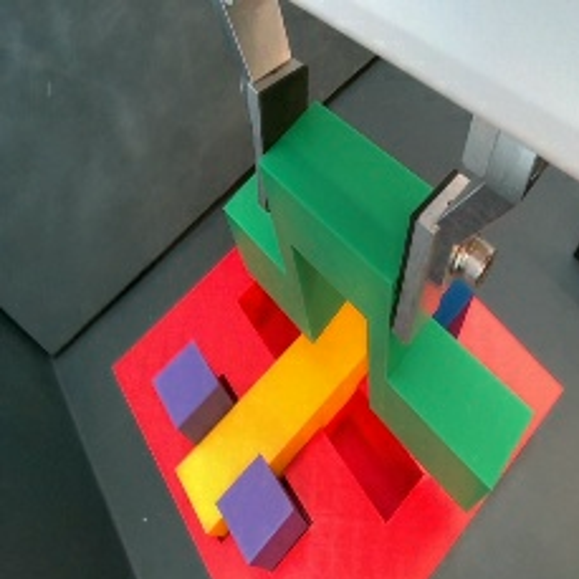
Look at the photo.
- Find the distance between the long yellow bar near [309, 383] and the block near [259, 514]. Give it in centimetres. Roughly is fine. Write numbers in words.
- Seven centimetres.
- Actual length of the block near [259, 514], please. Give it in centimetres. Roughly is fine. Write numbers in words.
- Five centimetres.
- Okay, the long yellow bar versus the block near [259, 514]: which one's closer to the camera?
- The block.
